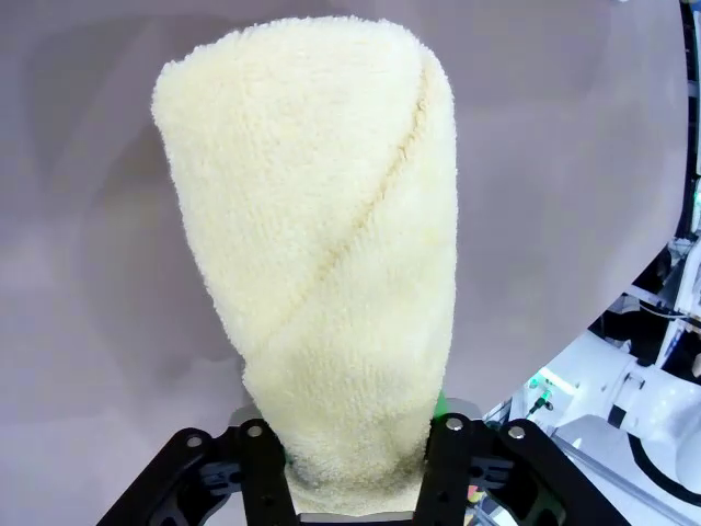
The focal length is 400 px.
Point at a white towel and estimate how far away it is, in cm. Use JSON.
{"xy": [308, 130], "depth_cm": 6.4}
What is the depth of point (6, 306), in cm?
10.1
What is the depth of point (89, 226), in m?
0.112
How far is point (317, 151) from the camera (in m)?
0.066
